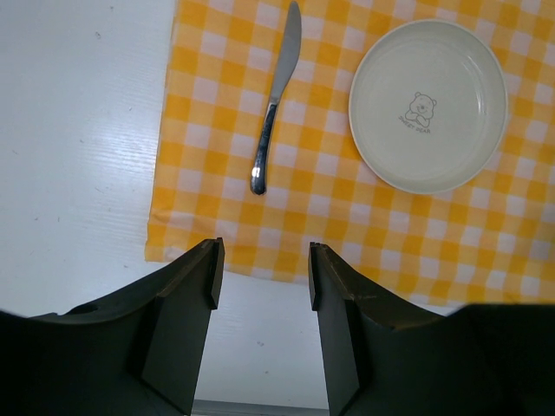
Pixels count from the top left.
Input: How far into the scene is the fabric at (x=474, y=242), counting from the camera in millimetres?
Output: Roughly 440 millimetres.
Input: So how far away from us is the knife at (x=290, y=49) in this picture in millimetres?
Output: Roughly 385 millimetres.
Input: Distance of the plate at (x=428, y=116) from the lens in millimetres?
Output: Roughly 414 millimetres.
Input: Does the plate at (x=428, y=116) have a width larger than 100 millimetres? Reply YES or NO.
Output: YES.
